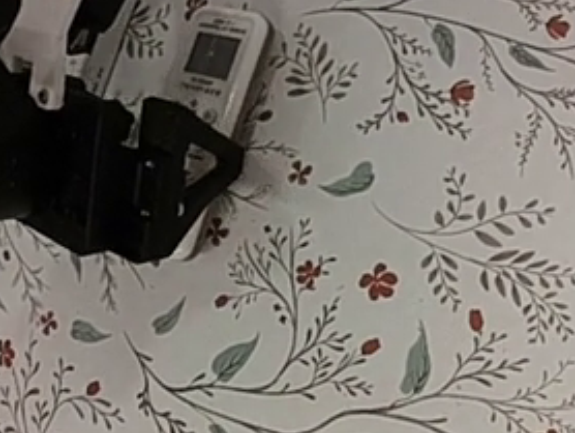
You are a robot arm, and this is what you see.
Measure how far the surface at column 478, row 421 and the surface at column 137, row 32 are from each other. ~0.30 m
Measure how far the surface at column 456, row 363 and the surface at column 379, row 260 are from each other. ~0.06 m
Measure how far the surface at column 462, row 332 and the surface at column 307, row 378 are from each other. ~0.08 m
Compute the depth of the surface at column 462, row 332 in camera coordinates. ~0.29 m
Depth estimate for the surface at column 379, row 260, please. ~0.32 m
